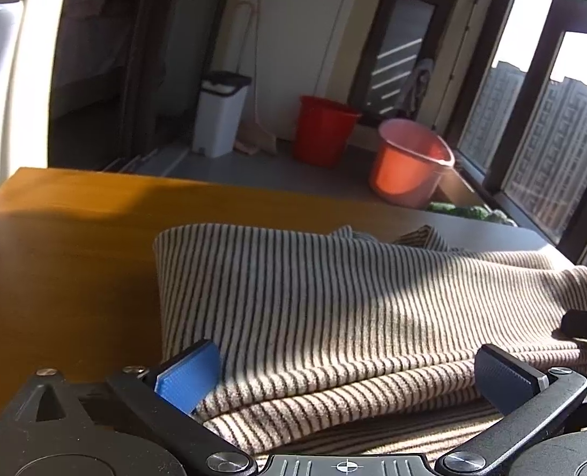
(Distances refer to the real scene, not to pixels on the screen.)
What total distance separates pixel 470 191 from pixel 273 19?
137.3 centimetres

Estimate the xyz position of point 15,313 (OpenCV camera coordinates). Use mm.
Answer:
(-141, 36, 163)

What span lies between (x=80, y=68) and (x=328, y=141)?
1.328m

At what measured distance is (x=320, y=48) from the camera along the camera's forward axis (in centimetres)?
203.5

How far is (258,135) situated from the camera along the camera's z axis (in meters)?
2.020

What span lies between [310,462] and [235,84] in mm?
1822

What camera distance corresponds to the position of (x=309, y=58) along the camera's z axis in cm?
205.3

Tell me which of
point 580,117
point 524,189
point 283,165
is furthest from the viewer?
point 283,165

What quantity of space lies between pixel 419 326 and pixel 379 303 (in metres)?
0.022

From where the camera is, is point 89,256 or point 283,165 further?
point 283,165

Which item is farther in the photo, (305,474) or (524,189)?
(524,189)

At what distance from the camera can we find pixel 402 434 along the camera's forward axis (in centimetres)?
14.0

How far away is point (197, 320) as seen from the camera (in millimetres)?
151

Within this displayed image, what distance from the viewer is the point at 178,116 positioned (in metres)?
1.928

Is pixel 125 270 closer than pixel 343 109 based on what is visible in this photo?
Yes

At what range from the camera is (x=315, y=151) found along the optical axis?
2.025 metres

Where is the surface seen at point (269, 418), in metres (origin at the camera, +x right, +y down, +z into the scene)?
(-0.010, 0.063, 0.130)

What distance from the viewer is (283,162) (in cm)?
197.3

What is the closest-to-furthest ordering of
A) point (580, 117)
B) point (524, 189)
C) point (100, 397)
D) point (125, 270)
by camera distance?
point (100, 397), point (125, 270), point (580, 117), point (524, 189)

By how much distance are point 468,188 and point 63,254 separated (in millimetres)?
1854

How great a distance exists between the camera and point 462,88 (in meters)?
2.097

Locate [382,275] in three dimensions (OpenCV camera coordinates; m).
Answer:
(0.042, 0.018, 0.188)

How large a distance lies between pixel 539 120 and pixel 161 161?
1622mm
